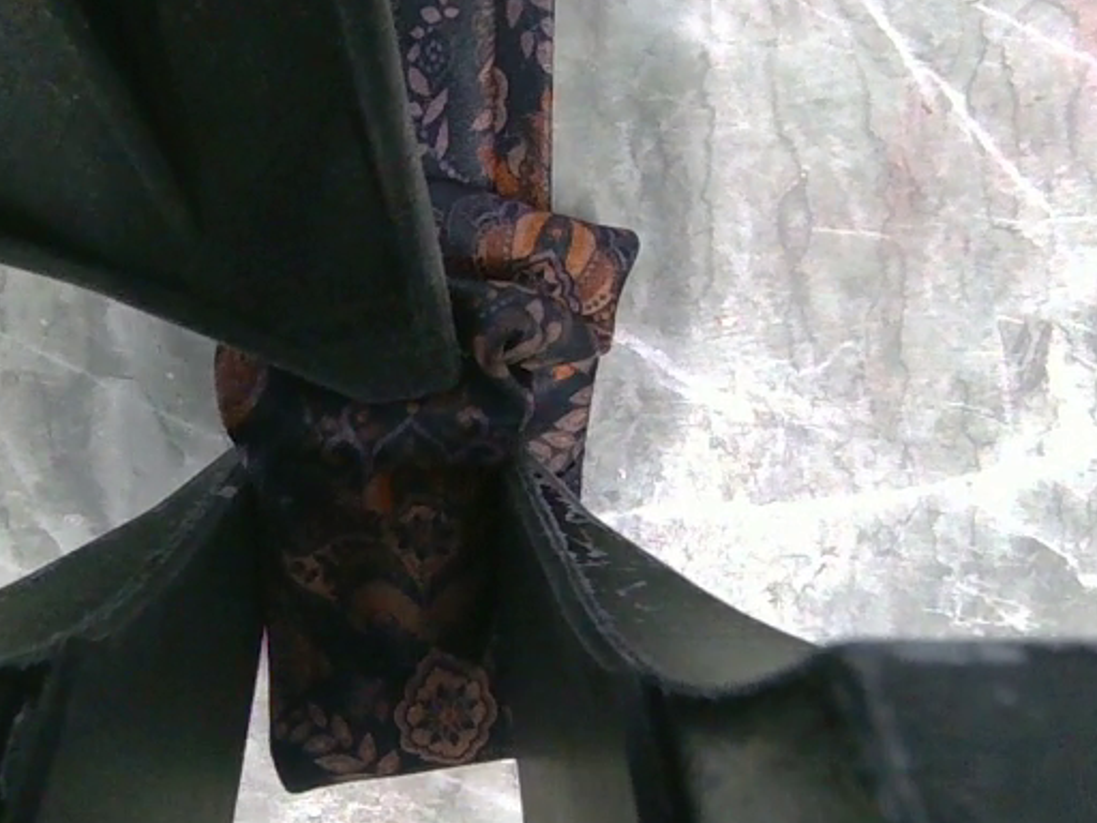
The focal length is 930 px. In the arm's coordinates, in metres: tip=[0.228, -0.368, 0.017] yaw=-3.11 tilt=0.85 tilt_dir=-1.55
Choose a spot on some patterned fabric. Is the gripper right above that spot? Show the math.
Patterned fabric: pixel (376, 474)
Spot straight below the gripper: (384, 459)
Error right in the image ≈ 0.000 m
Error up in the image ≈ 0.003 m
Image right, in the arm's axes = (cos(yaw), sin(yaw)) = (cos(-3.11), sin(-3.11)) = (-1.000, -0.032)
Image up, in the arm's axes = (-sin(yaw), cos(yaw)) = (0.032, -1.000)
Move = error right · image right + error up · image up = 0.000 · (-1.000, -0.032) + 0.003 · (0.032, -1.000) = (0.000, -0.003) m
New position = tip + move = (0.228, -0.368) + (0.000, -0.003) = (0.228, -0.371) m
Length of the move = √(0.000² + (-0.003)²) = 0.003 m
Lined up (within 0.02 m)? 0.003 < 0.02, so yes
